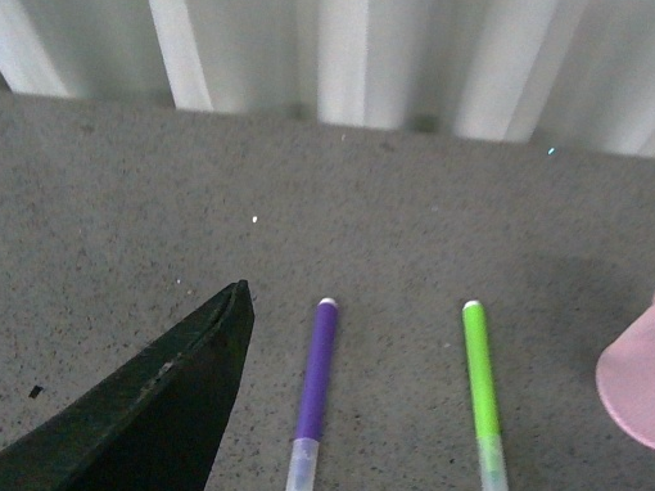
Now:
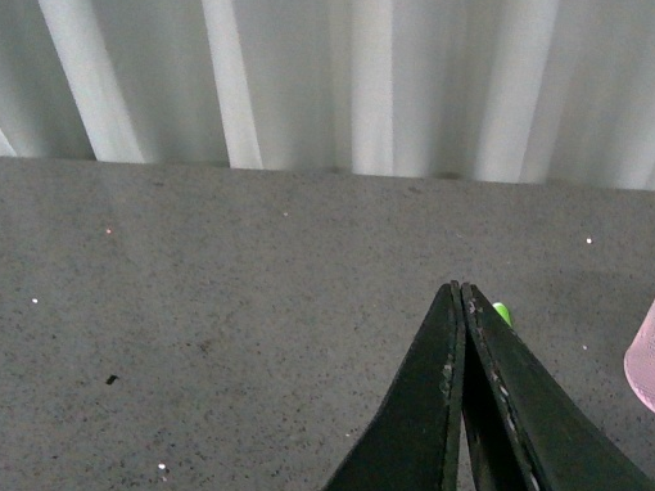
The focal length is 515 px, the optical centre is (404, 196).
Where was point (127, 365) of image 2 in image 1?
[54, 373]
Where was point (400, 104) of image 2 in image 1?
[375, 51]
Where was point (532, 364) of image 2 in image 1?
on the gripper
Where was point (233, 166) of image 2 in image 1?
[178, 106]
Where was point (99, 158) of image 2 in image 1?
[13, 88]
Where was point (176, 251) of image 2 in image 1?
[110, 221]
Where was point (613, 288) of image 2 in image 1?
[594, 279]
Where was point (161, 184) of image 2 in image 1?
[91, 127]
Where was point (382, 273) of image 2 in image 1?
[347, 255]
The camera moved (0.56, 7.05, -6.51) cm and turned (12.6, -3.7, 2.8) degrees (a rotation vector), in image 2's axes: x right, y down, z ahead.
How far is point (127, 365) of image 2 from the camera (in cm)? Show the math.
Same point in image 1: (54, 373)
Lens distortion: small
With the camera's turn undone = (54, 373) rotated by (-12.6, 3.7, -2.8) degrees = (78, 519)
Shift in y = 519 − 365 = 154 px
Pixels from centre = 519 − 196 = 323 px
Depth = (focal length × move down − pixels from centre × move ahead) / shift = (515 × 7.05 − 323 × (-6.51)) / 154 = (3630.75 − (-2102.73)) / 154 = 5733.48 / 154 = 37.2 cm
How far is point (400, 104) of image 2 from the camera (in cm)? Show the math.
Same point in image 1: (375, 51)
Lens distortion: small
With the camera's turn undone = (375, 51) rotated by (-12.6, 3.7, -2.8) degrees = (405, 169)
Shift in y = 169 − 104 = 65 px
Pixels from centre = 169 − 196 = -27 px
Depth = (focal length × move down − pixels from centre × move ahead) / shift = (515 × 7.05 − (-27) × (-6.51)) / 65 = (3630.75 − 175.77) / 65 = 3454.98 / 65 = 53.2 cm
